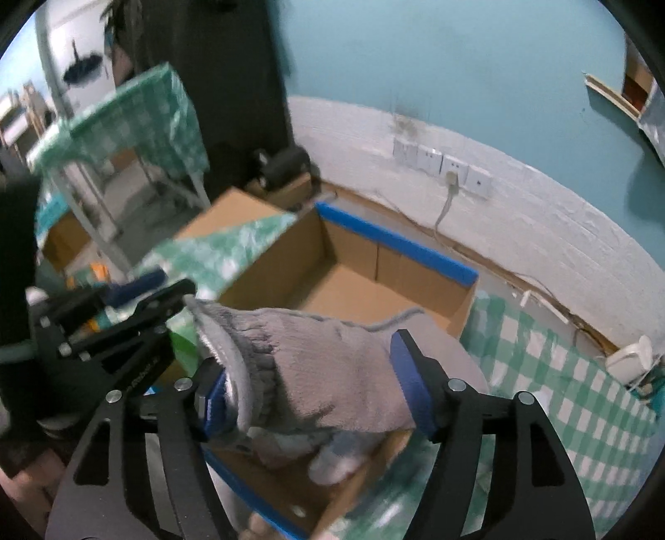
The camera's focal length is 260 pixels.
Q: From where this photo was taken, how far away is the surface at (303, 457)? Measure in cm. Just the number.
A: 23.7
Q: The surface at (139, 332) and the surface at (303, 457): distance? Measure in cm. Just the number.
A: 23.9
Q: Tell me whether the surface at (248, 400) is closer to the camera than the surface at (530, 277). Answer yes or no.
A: yes
